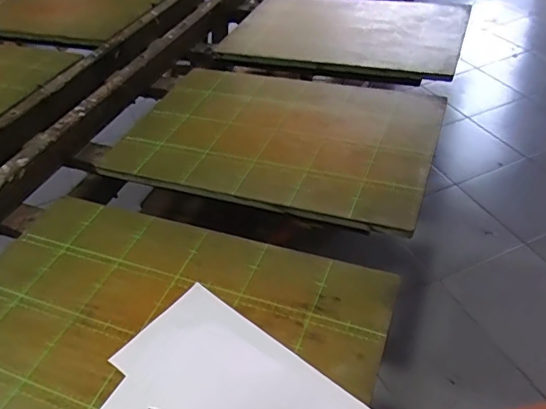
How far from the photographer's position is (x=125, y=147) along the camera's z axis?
3.098ft

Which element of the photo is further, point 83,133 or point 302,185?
point 83,133

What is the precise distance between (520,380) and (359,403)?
1260 millimetres

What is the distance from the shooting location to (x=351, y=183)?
2.639 ft

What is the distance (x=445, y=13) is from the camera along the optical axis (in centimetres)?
124.4

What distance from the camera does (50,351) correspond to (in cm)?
61.6

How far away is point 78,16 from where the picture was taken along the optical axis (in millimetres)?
1479

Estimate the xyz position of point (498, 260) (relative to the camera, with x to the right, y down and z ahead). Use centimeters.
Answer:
(83.5, 21.0, 179.0)

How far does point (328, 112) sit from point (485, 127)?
5.822 ft

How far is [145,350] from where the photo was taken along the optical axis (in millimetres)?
602

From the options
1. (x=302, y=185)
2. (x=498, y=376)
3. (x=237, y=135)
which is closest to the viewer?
(x=302, y=185)

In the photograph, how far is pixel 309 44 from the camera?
4.238ft

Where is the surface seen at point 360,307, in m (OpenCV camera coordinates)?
(0.115, 0.135, 0.633)

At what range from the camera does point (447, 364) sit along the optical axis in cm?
151.0

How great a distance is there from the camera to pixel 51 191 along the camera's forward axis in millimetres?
1961

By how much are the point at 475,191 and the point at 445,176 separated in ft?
0.561

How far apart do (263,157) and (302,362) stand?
1.332ft

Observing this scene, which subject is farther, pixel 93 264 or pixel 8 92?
pixel 8 92

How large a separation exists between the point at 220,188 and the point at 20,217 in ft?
1.155

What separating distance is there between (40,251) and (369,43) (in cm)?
87.4

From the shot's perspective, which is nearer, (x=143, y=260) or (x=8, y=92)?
(x=143, y=260)

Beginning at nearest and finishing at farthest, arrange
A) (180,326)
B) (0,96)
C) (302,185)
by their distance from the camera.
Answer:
1. (180,326)
2. (302,185)
3. (0,96)

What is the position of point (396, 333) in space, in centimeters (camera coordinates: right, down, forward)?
(39.4, 41.1, 153.5)
